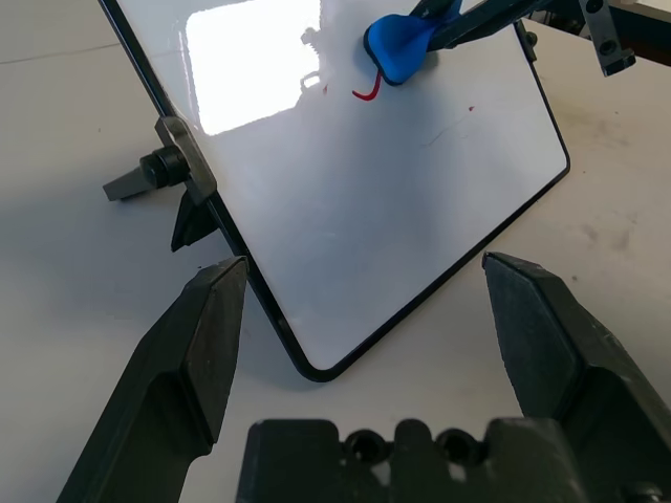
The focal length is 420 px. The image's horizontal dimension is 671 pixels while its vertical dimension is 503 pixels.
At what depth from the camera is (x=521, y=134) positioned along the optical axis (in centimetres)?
18.5

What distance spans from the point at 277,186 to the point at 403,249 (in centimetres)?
4.7

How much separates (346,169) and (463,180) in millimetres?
55

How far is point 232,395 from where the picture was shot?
0.114 m

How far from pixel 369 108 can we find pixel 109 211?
106 millimetres

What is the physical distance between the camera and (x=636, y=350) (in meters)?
0.138

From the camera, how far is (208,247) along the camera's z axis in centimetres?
15.2

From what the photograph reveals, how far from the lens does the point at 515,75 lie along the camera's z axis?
0.617ft

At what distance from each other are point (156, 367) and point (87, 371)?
7.0 cm

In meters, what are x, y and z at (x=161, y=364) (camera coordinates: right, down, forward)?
(-0.026, 0.017, 0.063)

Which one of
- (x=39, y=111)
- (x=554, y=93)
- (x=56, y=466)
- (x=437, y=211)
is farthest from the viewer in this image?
(x=554, y=93)

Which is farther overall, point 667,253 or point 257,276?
point 667,253

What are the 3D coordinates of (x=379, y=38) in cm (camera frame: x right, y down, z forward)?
(1.5, -7.1, 13.6)

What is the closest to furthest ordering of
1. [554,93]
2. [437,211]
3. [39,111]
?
[437,211] < [39,111] < [554,93]

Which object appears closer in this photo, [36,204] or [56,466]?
[56,466]

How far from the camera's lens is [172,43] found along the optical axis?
10.2cm

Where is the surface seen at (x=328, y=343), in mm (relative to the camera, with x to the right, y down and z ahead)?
(-2, 24, 115)

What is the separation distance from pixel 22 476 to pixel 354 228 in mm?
103

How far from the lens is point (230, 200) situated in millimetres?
105

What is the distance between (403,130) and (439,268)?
0.049 m

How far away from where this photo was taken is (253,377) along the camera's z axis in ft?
0.388

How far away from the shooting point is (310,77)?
12.4cm

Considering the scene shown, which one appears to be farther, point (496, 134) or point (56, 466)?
point (496, 134)
